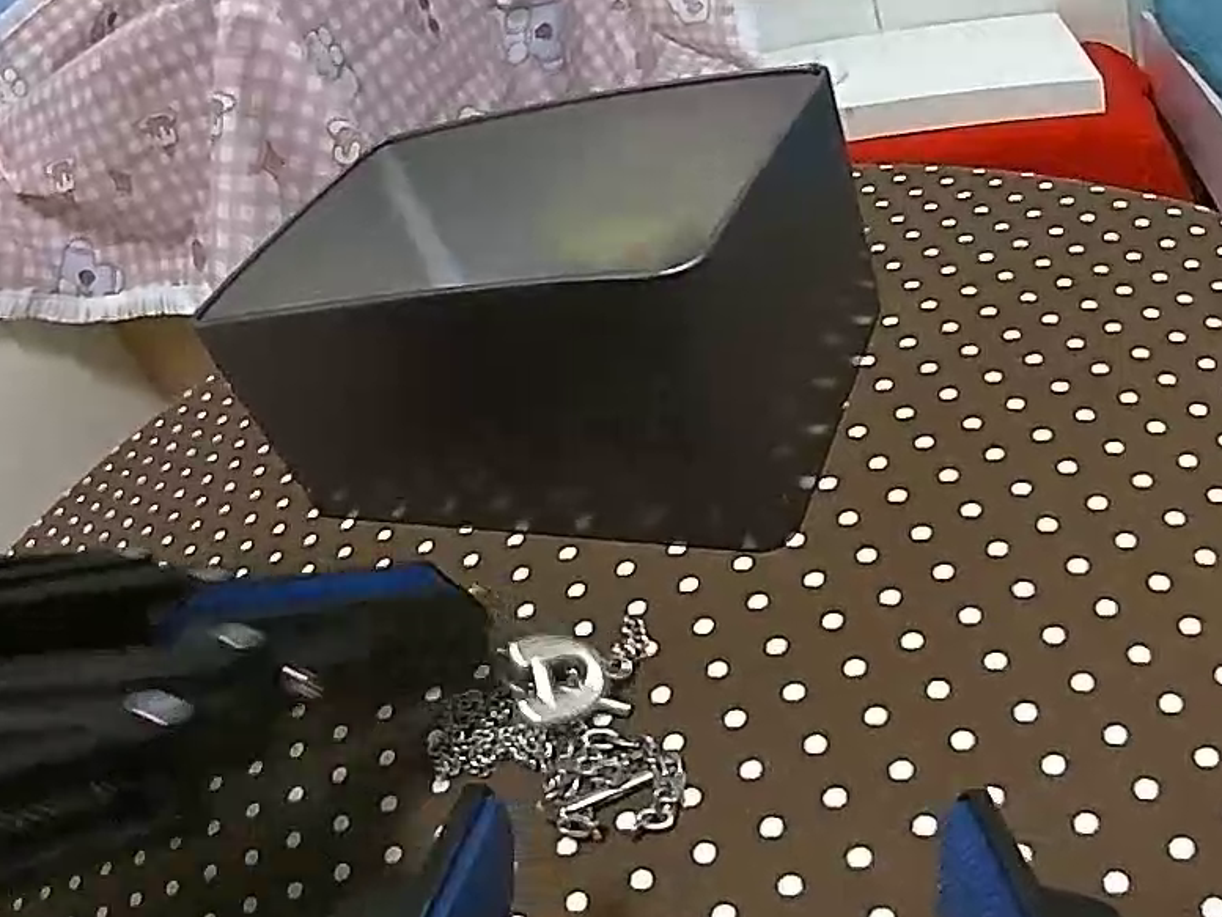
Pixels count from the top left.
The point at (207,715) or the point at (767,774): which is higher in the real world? point at (207,715)
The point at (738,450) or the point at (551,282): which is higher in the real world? point at (551,282)
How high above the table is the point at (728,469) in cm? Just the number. 2.3
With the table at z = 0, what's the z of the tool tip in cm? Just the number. 2.9
